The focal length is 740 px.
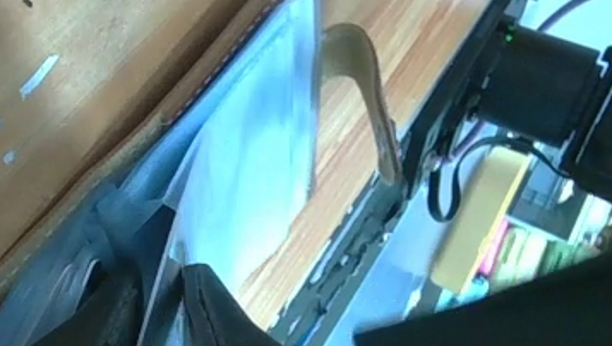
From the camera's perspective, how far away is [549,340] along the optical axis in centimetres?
17.5

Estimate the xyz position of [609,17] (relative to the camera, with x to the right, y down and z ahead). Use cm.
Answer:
(29.0, -15.3, 79.5)

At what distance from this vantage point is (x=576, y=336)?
0.17 meters

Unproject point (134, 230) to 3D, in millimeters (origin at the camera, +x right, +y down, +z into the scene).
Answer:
(-33, 11, 138)

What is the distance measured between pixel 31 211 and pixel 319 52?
98mm

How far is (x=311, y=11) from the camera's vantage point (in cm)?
17.8

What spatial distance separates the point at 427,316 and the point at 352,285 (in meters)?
0.26

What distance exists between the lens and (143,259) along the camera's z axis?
0.14 m

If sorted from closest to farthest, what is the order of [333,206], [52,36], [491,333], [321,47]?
[52,36]
[491,333]
[321,47]
[333,206]

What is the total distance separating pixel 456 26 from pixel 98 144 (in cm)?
31.1

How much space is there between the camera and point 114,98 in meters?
0.13

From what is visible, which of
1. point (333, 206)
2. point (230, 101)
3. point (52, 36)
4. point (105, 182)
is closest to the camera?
point (52, 36)

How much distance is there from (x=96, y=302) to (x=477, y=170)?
843 mm

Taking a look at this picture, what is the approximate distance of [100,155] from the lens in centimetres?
13.3

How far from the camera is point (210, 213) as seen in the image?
0.17 meters

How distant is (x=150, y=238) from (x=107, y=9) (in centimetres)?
4.7

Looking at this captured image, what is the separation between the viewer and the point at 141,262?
0.14 m

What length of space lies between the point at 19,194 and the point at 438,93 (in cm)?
34.8

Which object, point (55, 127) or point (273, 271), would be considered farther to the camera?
point (273, 271)

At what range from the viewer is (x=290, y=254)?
0.973ft

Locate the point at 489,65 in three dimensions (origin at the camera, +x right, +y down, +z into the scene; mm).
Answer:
(106, -64, 470)

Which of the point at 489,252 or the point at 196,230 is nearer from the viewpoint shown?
the point at 196,230

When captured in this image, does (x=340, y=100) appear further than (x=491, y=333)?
Yes
